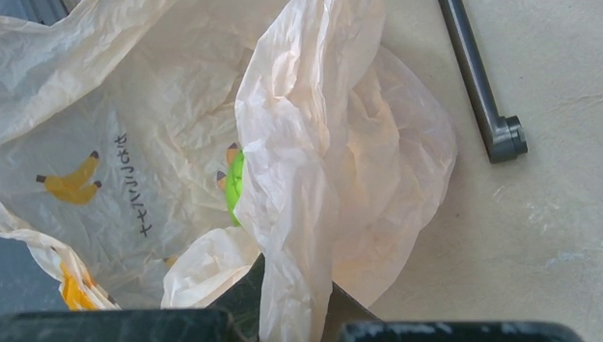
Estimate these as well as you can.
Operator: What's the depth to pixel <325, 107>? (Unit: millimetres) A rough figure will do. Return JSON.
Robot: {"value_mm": 108}
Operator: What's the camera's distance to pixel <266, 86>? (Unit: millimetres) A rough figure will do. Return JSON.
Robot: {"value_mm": 114}
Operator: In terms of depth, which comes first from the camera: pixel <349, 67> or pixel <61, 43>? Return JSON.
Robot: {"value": "pixel <349, 67>"}
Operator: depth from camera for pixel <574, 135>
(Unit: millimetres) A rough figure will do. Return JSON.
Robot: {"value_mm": 247}
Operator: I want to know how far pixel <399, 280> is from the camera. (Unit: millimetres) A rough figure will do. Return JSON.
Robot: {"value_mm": 283}
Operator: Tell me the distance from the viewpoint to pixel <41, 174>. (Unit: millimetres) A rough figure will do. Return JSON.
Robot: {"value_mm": 262}
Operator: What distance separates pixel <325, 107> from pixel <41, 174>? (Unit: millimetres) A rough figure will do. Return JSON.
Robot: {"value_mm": 231}
